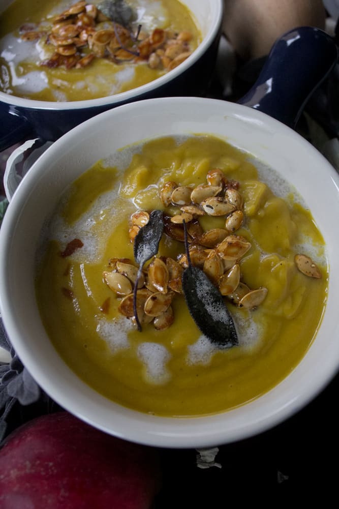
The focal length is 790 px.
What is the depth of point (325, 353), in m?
0.291
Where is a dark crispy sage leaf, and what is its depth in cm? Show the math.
Location: (207, 305)
Endpoints: (184, 221), (227, 347)
Span in pixels = √((227 − 184)² + (347 − 221)²) = 133 px
Real span ≈ 5.0 cm
Depth = focal length × real span ÷ span in pixels = 790 × 5.0 ÷ 133 = 29.7 cm
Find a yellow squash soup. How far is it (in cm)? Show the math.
Location: (217, 243)
Endpoints: (36, 286), (327, 268)
Span in pixels = √((327 − 36)² + (286 − 268)²) = 292 px
Real span ≈ 11.4 cm
Depth = focal length × real span ÷ span in pixels = 790 × 11.4 ÷ 292 = 30.8 cm
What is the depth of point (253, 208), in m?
0.316
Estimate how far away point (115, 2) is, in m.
0.401
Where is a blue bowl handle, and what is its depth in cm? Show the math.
Location: (293, 73)
Endpoints: (263, 112), (323, 31)
Span in pixels = √((323 − 263)² + (112 − 31)²) = 101 px
Real span ≈ 4.4 cm
Depth = focal length × real span ÷ span in pixels = 790 × 4.4 ÷ 101 = 34.4 cm
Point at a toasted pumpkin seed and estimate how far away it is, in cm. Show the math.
Location: (158, 275)
Endpoints: (154, 258), (162, 293)
Span in pixels = √((162 − 154)² + (293 − 258)²) = 36 px
Real span ≈ 1.4 cm
Depth = focal length × real span ÷ span in pixels = 790 × 1.4 ÷ 36 = 30.7 cm
